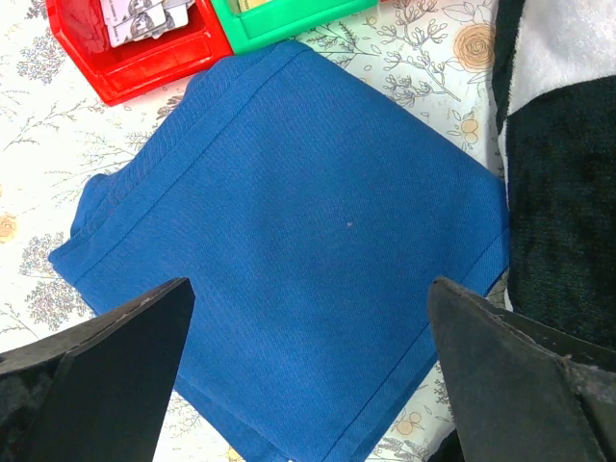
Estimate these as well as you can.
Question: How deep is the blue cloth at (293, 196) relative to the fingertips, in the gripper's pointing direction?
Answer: 140 millimetres.

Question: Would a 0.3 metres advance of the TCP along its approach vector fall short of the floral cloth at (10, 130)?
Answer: Nope.

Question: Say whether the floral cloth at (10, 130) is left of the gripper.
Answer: Yep.

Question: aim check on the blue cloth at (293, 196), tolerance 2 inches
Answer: Nope.

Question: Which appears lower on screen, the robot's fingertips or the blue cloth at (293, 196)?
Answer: The robot's fingertips.

